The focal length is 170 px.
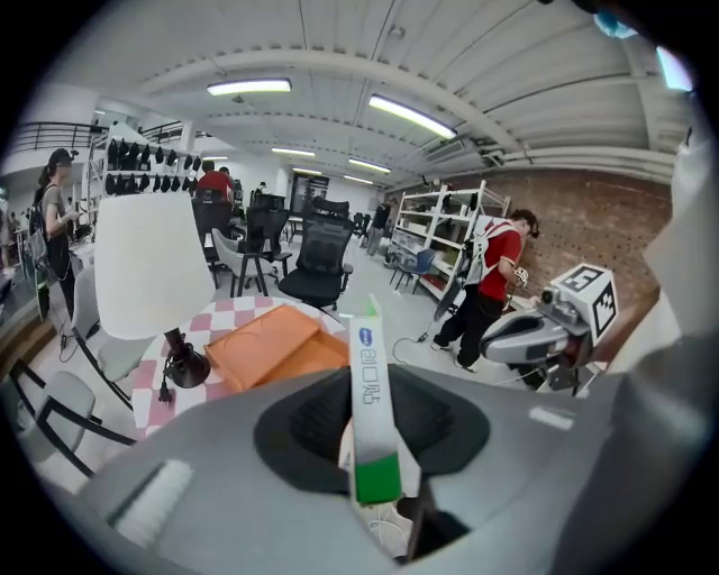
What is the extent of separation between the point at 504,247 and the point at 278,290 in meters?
2.302

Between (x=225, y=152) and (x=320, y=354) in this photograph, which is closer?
(x=320, y=354)

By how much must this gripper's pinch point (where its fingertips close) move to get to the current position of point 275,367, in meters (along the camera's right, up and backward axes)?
(-0.180, -0.111, -0.189)

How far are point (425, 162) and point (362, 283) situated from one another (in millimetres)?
3470

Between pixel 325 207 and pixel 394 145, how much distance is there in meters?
3.410

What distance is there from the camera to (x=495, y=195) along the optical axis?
77.18 inches

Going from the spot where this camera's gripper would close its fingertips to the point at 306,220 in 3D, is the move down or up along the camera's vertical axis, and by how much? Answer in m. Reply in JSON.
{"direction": "up", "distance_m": 0.687}

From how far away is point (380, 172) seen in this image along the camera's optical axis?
4952 mm

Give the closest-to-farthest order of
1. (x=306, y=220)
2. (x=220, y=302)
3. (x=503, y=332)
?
1. (x=503, y=332)
2. (x=220, y=302)
3. (x=306, y=220)

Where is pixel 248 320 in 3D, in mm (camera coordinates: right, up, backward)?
(-351, -109, -466)

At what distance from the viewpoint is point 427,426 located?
0.241ft

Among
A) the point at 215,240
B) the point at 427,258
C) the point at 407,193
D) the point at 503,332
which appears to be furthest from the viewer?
the point at 407,193

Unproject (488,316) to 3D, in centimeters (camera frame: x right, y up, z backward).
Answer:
(89.3, -21.5, -102.5)

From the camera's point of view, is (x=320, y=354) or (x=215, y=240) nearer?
(x=320, y=354)

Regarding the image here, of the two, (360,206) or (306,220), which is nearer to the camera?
(306,220)

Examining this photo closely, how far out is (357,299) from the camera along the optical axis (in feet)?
7.663

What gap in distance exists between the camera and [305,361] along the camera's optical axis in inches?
15.55

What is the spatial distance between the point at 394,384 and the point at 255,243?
2163 mm

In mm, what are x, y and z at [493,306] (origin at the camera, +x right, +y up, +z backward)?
(914, -140, -995)

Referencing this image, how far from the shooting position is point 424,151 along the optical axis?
10.080ft

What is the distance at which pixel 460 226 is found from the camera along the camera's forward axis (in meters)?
2.800

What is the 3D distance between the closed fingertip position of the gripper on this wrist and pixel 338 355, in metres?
0.359

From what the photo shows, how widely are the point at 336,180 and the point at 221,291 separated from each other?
5216 mm

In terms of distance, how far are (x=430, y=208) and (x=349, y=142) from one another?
107.13 inches

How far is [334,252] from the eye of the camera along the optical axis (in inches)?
64.35

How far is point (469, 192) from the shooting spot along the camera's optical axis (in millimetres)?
2126

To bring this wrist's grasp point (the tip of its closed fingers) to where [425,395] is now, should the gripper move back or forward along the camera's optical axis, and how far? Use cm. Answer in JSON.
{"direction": "back", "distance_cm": 3.0}
